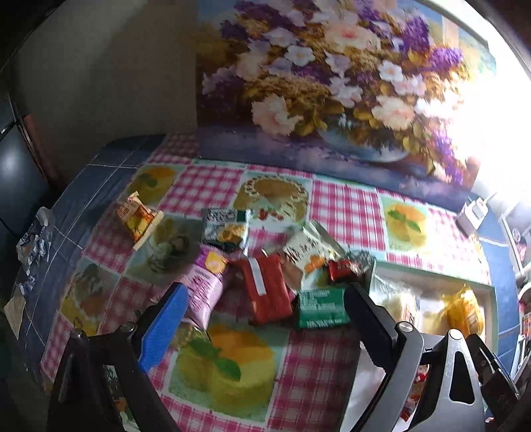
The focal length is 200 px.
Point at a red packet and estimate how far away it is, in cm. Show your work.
Position in the image: (262, 272)
Edge pixels: (257, 257), (272, 321)
Apparent size = sqrt((272 - 257)^2 + (321 - 257)^2) = 66 px
True size ≈ 7.1 cm
Distance from the camera = focal length * true size / apparent size = 200 * 7.1 / 66 = 21.5 cm
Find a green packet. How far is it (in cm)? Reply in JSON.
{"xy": [321, 308], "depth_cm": 19.8}
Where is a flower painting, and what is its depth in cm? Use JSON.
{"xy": [356, 90], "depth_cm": 24.6}
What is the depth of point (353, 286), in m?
0.099
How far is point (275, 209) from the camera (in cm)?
30.8
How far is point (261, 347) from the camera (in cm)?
19.6
